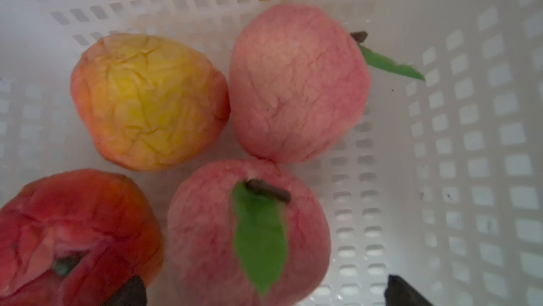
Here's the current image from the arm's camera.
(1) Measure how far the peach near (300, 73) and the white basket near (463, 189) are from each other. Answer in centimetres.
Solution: Just about 8.8cm.
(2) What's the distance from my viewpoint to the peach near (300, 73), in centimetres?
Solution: 9.0cm from the camera.
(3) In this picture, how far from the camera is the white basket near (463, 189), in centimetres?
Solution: Around 10.9cm.
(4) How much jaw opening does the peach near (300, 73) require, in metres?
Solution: Probably around 0.058m.
